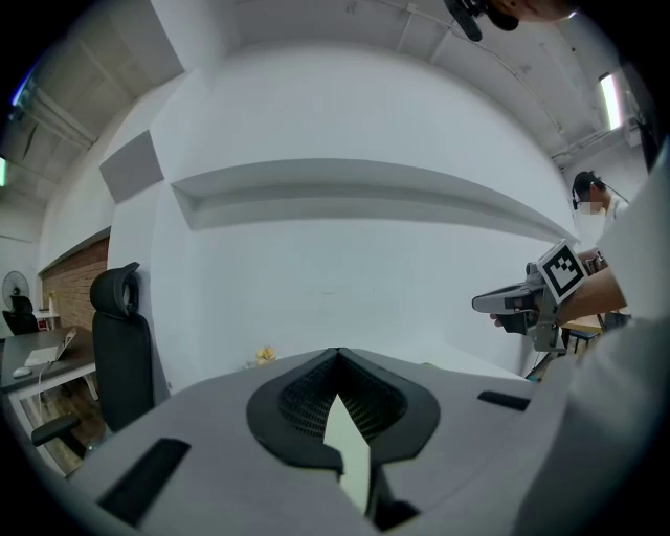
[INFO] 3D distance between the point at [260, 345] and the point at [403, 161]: 88.0 centimetres.
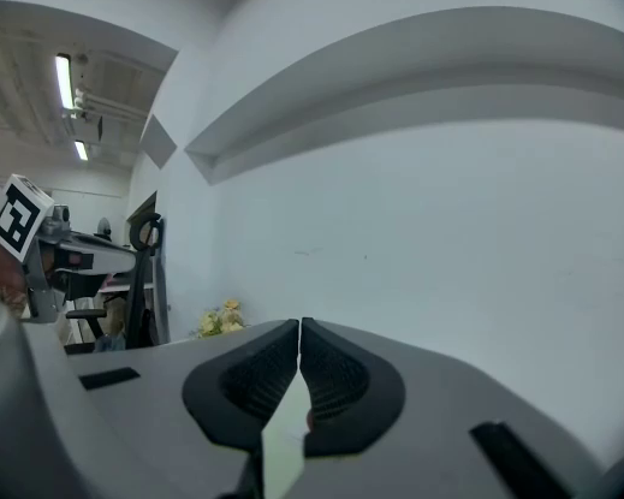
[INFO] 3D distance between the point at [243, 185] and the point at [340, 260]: 47.5 centimetres.
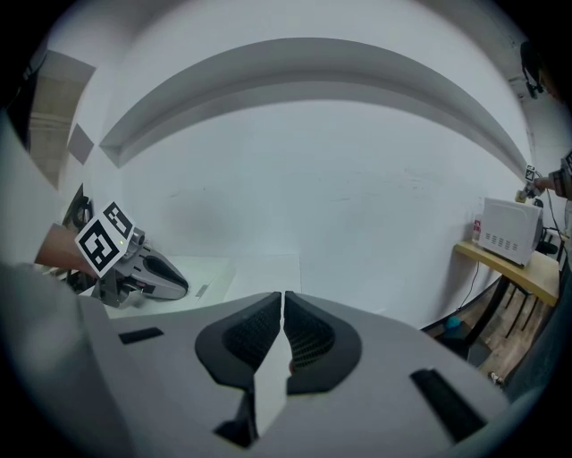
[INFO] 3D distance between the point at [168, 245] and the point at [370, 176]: 96.0 centimetres.
